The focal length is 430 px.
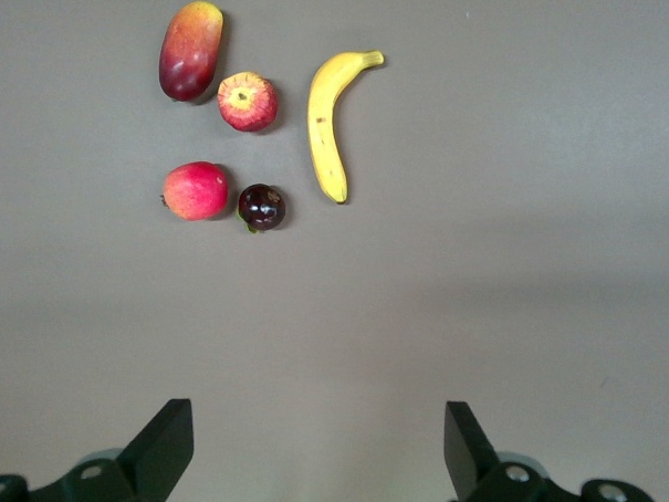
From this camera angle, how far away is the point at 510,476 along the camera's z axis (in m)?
0.10

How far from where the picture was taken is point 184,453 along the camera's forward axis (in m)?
0.14

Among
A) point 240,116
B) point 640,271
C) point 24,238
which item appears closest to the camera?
point 240,116

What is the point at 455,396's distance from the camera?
1.998 feet

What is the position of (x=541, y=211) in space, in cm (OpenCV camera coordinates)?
(27.2, -5.2, 55.6)

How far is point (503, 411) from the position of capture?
0.60 m

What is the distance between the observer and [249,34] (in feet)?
1.83

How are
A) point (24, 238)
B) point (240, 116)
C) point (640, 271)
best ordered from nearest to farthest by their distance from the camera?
point (240, 116)
point (640, 271)
point (24, 238)

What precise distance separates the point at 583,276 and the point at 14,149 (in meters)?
0.81

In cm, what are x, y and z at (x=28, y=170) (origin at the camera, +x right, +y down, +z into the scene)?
(-43.5, -11.4, 61.8)

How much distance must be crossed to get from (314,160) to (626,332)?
480mm

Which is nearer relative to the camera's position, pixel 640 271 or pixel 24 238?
pixel 640 271

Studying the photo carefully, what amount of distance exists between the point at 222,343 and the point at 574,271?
503 mm

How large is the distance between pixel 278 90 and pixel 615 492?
0.56 m

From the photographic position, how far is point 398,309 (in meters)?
0.60

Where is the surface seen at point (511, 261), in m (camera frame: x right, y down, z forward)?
(0.239, 0.014, 0.570)

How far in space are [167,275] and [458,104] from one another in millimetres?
464

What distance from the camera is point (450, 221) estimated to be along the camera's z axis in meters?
0.57

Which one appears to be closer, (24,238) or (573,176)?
(573,176)

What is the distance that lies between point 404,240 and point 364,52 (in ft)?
0.80

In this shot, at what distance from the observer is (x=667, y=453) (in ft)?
1.94

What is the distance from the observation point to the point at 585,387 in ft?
1.93
